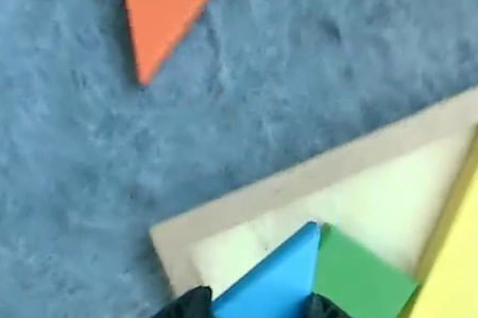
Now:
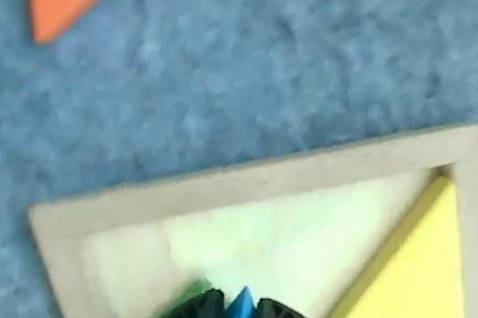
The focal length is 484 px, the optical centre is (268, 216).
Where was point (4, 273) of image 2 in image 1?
[129, 298]
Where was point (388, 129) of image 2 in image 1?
[432, 99]
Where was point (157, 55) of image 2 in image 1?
[230, 76]
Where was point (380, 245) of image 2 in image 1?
[450, 201]
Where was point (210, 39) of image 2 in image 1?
[269, 55]
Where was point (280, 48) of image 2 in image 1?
[326, 49]
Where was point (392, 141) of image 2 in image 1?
[441, 105]
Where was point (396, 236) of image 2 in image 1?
[463, 189]
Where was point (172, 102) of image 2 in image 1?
[247, 115]
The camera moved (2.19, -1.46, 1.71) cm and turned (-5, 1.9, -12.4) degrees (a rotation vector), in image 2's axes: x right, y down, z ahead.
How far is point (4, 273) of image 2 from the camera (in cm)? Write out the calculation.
Same point in image 1: (129, 298)
Lens distortion: small
With the camera's turn undone = (129, 298) rotated by (5, -1.9, 12.4) degrees = (103, 223)
Shift in x = 103 - 4 = 99 px
Pixels from centre = 103 - 268 = -165 px
Depth = (focal length * move right - pixels from centre * move ahead) / shift = (484 * 2.19 - (-165) * 1.71) / 99 = (1059.96 - (-282.15)) / 99 = 1342.11 / 99 = 13.6 cm
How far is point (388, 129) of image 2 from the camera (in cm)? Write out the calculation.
Same point in image 1: (432, 99)
Lens distortion: small
With the camera's turn undone = (432, 99) rotated by (5, -1.9, 12.4) degrees = (444, 92)
Shift in x = 444 - 388 = 56 px
Pixels from centre = 444 - 268 = 176 px
Depth = (focal length * move right - pixels from centre * move ahead) / shift = (484 * 2.19 - 176 * 1.71) / 56 = (1059.96 - 300.96) / 56 = 759 / 56 = 13.6 cm
